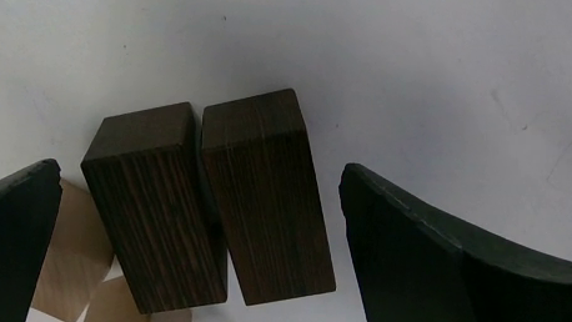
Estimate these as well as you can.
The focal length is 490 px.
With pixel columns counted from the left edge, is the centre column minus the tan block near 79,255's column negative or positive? Positive
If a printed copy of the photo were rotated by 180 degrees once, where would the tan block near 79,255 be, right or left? Right
